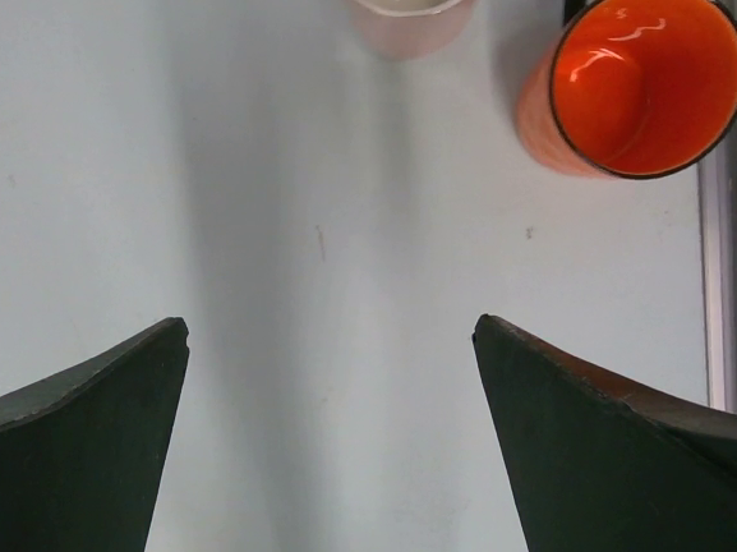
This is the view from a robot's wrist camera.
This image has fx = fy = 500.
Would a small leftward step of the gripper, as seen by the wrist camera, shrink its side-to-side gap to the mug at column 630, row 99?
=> no
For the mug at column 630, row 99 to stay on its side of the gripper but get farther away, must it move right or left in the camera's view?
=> right
